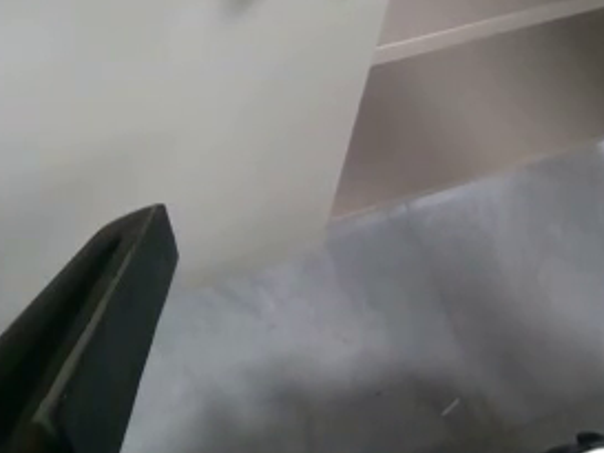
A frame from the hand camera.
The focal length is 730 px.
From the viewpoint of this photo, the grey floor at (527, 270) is 0.730 metres away.
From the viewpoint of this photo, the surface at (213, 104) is 0.320 metres away.
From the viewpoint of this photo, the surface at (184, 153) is 0.354 metres away.
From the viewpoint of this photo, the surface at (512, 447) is 0.684 metres away.
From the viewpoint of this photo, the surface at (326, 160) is 0.430 metres away.
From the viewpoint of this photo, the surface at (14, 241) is 0.382 metres away.
